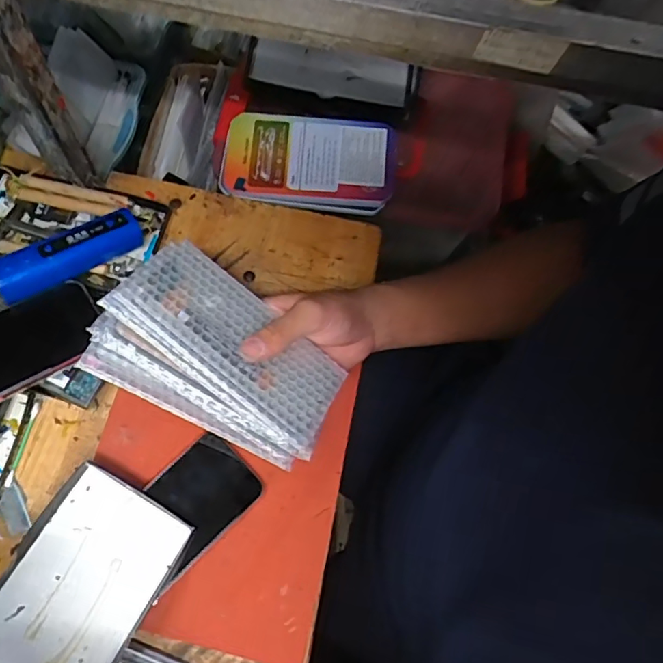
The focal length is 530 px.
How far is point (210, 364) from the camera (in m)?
0.384
